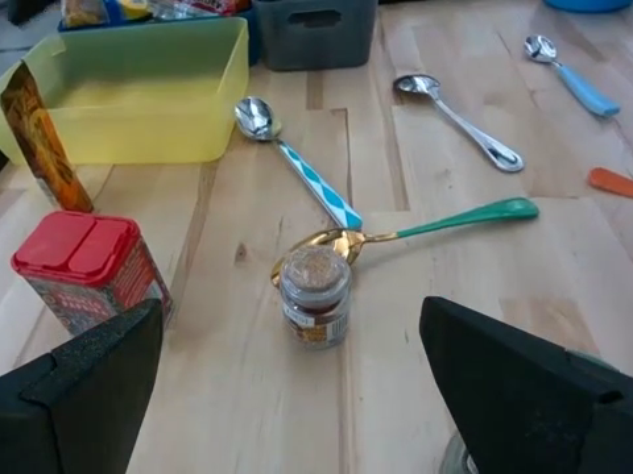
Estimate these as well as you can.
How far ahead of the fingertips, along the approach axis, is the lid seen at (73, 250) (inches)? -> approx. 4.6 inches
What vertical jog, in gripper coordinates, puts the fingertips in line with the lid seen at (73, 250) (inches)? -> 1.1 inches down
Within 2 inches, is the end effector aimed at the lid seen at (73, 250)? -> nope
